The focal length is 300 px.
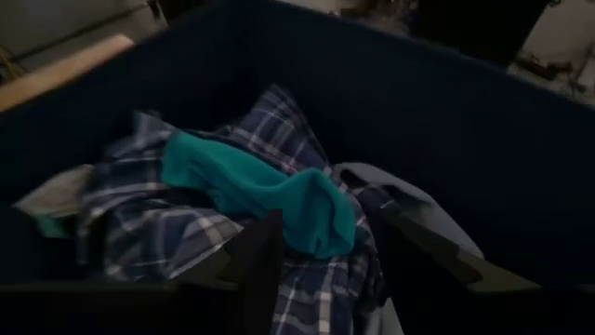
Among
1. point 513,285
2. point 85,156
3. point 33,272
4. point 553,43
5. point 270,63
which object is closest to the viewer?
point 513,285

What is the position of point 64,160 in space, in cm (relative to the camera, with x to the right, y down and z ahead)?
(-17.6, -0.6, 22.5)

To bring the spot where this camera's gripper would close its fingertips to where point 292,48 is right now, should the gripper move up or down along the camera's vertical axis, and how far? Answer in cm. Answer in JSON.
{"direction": "up", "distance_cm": 13.3}

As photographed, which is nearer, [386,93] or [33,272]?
[33,272]

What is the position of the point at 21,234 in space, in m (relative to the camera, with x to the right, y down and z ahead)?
(-0.175, 0.041, 0.190)

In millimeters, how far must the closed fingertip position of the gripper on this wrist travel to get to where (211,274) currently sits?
56

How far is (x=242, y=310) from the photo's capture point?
2.36 inches

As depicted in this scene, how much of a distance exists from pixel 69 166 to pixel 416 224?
25.2 cm

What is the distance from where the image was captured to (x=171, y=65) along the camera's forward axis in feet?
0.87

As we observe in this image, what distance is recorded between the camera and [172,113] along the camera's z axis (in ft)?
0.93

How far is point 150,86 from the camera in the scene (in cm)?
25.9

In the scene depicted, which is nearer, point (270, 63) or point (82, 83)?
point (82, 83)

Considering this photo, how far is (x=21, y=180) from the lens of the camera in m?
0.21

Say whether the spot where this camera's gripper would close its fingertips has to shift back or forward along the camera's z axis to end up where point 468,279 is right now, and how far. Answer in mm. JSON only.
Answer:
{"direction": "back", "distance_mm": 50}

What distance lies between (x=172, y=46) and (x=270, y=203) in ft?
0.56

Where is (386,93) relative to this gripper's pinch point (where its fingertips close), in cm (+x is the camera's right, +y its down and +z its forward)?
(6.2, -8.1, 14.1)

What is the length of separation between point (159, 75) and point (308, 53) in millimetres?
133

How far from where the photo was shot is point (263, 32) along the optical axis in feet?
0.97

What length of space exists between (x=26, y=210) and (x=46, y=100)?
0.252 ft

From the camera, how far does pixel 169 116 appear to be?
28.3 cm

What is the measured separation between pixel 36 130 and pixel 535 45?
296.0cm

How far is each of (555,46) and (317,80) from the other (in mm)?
2866

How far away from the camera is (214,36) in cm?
28.2

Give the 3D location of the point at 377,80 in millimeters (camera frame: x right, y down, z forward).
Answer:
(66, -73, 249)

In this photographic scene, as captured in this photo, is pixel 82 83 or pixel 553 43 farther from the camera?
pixel 553 43

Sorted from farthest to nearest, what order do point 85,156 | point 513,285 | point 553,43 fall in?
point 553,43 > point 85,156 > point 513,285

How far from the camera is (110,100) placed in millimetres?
240
